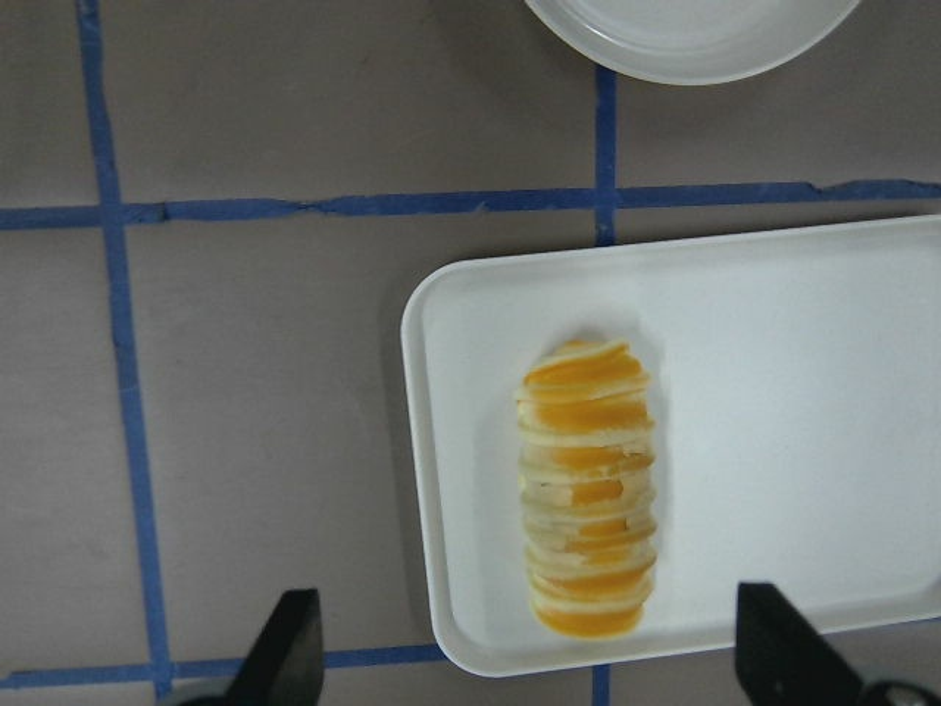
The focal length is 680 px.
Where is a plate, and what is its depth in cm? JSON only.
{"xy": [788, 344], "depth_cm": 35.4}
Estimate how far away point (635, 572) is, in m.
0.328
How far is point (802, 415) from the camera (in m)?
0.361
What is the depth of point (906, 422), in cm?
36.6
